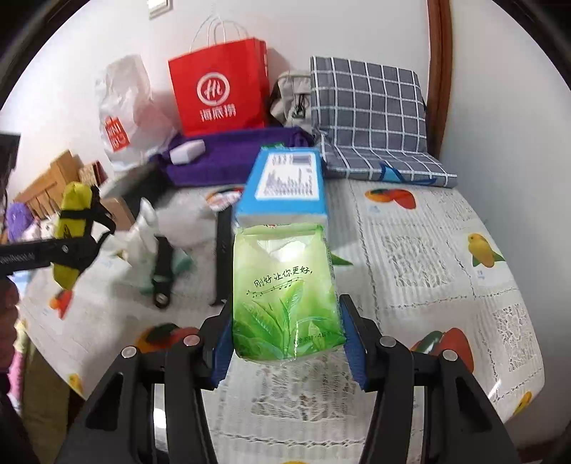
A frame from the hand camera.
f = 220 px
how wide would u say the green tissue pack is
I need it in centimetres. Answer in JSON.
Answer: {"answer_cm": 4.9}
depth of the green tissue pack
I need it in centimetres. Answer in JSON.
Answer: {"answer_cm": 9.8}
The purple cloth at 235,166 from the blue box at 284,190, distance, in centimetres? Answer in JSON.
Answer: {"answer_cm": 15.5}
